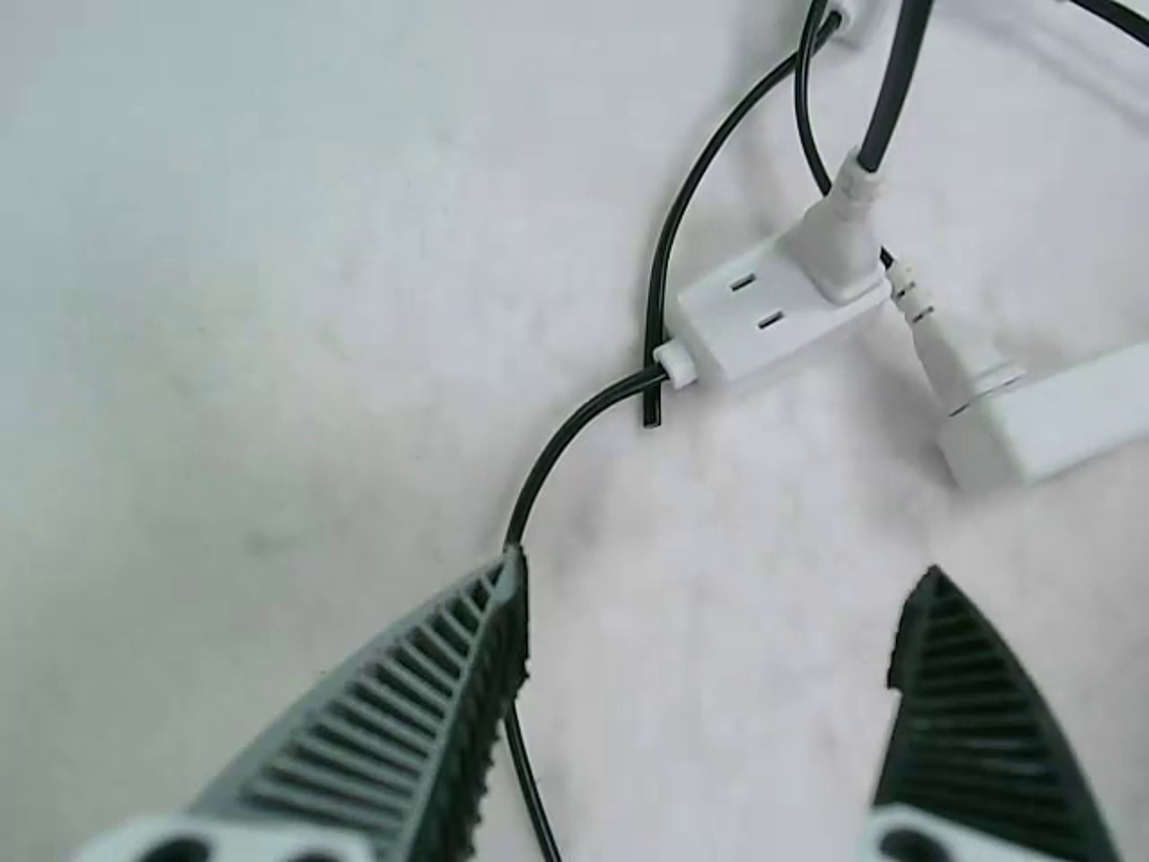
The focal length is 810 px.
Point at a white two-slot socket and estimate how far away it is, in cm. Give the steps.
Pixel: (751, 318)
Endpoints: (745, 253), (808, 360)
Apparent size = sqrt((808 - 745)^2 + (360 - 253)^2) = 124 px
True size: about 3.0 cm
Distance = focal length * true size / apparent size = 810 * 3.0 / 124 = 19.6 cm
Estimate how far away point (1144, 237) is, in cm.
20.9
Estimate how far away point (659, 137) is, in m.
0.229
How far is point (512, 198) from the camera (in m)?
0.227
